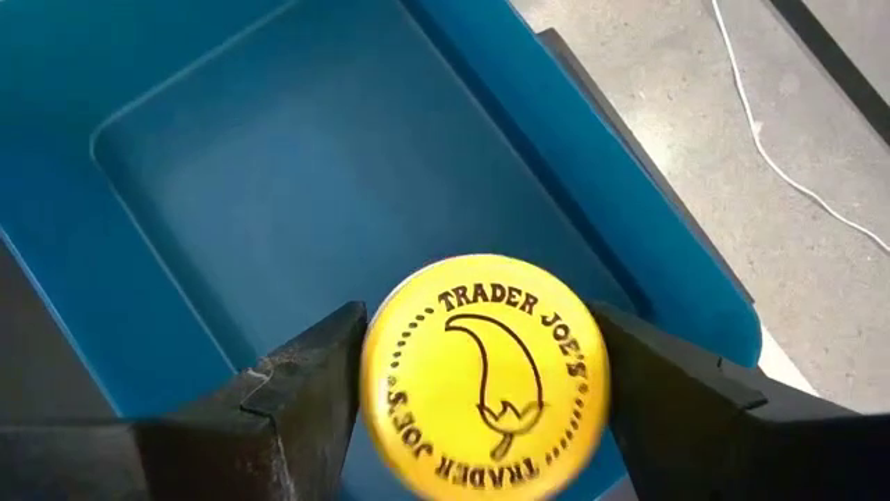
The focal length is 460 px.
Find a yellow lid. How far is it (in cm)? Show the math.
Pixel: (487, 363)
Edge pixels: (362, 377), (608, 377)
Size in pixels = 608 - 362 = 246 px
Actual size ≈ 4.5 cm
Depth = focal length * actual size / size in pixels = 460 * 4.5 / 246 = 8.4 cm
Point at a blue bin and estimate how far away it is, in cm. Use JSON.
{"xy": [267, 150], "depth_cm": 21.9}
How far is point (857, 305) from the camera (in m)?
1.069
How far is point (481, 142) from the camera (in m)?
0.222
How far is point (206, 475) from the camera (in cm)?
4.4
